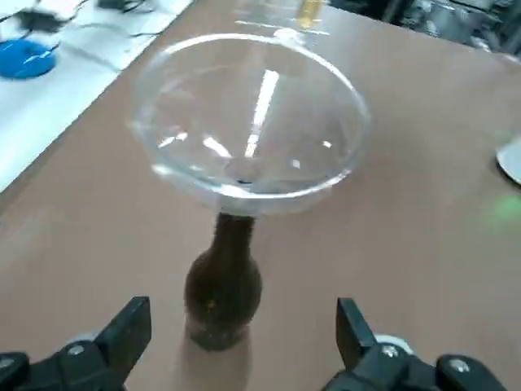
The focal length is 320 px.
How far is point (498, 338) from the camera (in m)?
0.487
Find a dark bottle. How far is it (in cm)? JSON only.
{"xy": [224, 285], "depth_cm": 28.9}
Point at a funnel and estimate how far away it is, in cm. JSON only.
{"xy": [248, 122], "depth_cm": 20.3}
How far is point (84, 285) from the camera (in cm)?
44.6
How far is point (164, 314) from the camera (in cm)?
43.9
